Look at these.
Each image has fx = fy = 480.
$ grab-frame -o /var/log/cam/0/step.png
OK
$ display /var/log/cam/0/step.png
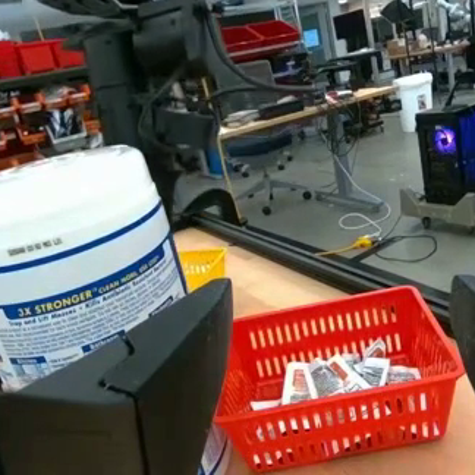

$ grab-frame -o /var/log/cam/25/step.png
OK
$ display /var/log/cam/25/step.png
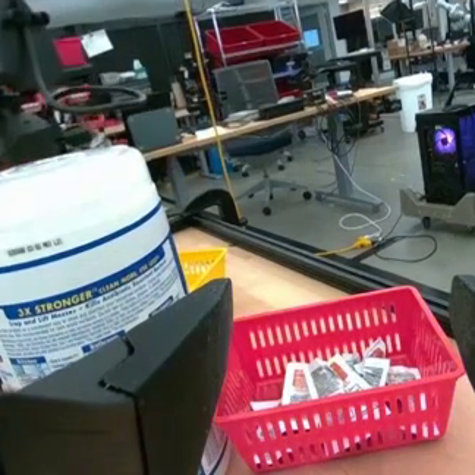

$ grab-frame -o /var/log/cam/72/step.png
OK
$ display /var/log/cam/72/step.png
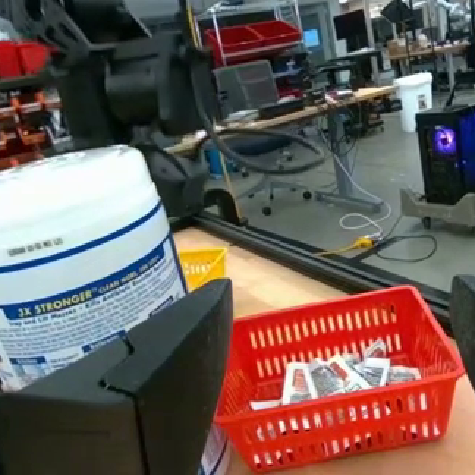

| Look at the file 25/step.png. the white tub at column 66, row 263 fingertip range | 4.5 inches |
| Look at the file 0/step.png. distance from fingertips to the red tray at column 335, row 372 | 9.7 inches |
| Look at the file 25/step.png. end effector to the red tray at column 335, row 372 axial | 7.0 inches |
